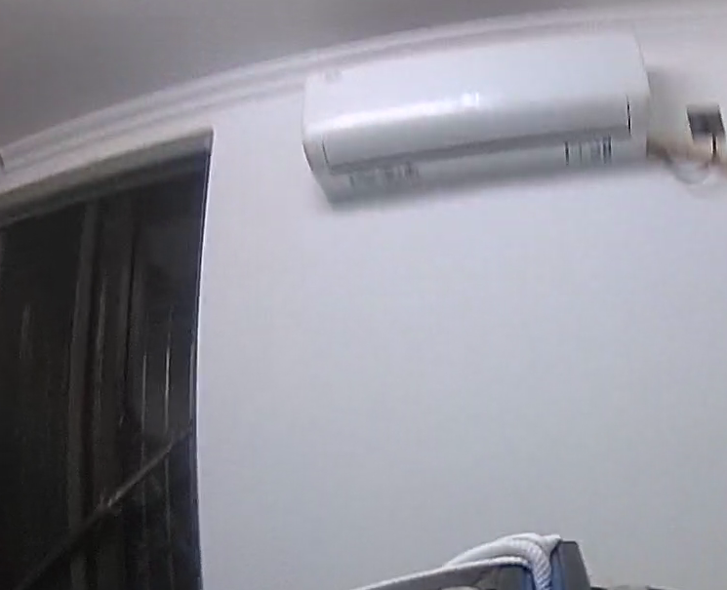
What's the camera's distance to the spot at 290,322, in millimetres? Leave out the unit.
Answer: 1783
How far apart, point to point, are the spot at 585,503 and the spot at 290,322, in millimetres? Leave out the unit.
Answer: 821
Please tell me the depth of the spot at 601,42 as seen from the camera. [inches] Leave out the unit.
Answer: 63.0
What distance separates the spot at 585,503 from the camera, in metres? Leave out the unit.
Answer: 1.432
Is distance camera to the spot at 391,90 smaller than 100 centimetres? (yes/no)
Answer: no
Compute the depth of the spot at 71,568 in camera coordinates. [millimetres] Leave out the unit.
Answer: 1871
